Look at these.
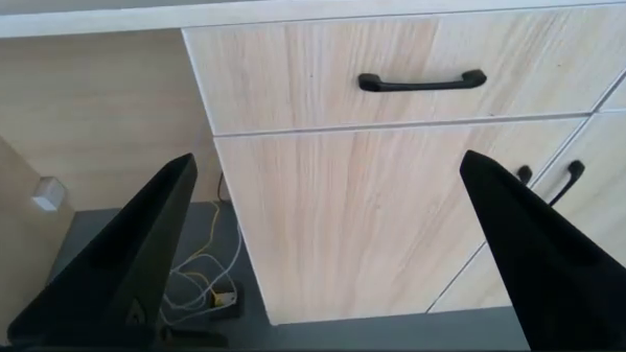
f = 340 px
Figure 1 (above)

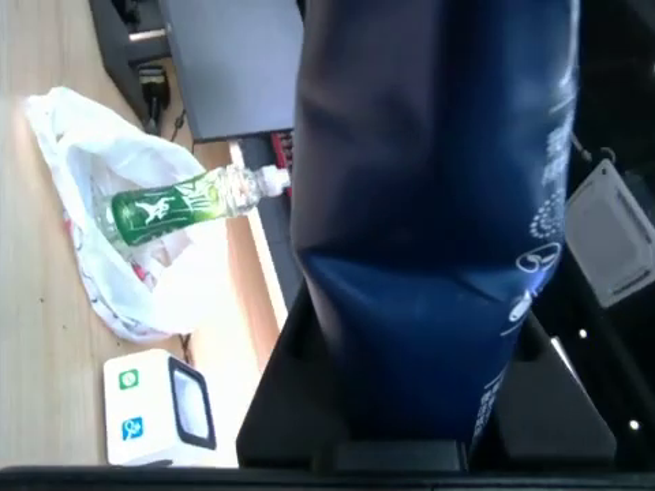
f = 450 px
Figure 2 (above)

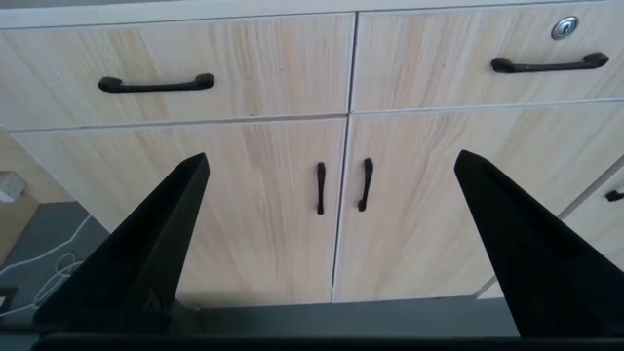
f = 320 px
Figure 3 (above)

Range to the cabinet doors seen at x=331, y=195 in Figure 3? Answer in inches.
Along the camera's viewing axis, the cabinet doors seen at x=331, y=195 in Figure 3 is 24.1 inches out.

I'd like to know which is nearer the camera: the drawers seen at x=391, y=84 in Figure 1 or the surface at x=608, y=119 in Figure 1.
Between the drawers seen at x=391, y=84 in Figure 1 and the surface at x=608, y=119 in Figure 1, the one that comes first in depth is the drawers seen at x=391, y=84 in Figure 1.

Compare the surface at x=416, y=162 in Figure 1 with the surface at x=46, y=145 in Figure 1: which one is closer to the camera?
Out of the surface at x=416, y=162 in Figure 1 and the surface at x=46, y=145 in Figure 1, closest to the camera is the surface at x=416, y=162 in Figure 1.

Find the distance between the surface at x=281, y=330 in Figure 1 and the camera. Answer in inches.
The estimated depth of the surface at x=281, y=330 in Figure 1 from the camera is 39.9 inches.

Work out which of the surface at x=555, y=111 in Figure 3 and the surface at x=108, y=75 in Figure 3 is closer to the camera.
Looking at the surface at x=555, y=111 in Figure 3 and the surface at x=108, y=75 in Figure 3, the camera sits closer to the surface at x=108, y=75 in Figure 3.

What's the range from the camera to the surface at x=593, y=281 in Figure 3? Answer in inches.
The surface at x=593, y=281 in Figure 3 is at a depth of 2.8 inches.

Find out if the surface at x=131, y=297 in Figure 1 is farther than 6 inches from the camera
No

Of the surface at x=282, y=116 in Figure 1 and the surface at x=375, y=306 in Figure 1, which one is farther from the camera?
Of the surface at x=375, y=306 in Figure 1 and the surface at x=282, y=116 in Figure 1, the more remote from the camera is the surface at x=375, y=306 in Figure 1.

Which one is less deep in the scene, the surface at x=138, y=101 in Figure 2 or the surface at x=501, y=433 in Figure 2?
Depth-wise, of the surface at x=138, y=101 in Figure 2 and the surface at x=501, y=433 in Figure 2, the nearer is the surface at x=501, y=433 in Figure 2.

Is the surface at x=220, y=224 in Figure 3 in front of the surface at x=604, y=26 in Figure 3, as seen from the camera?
No

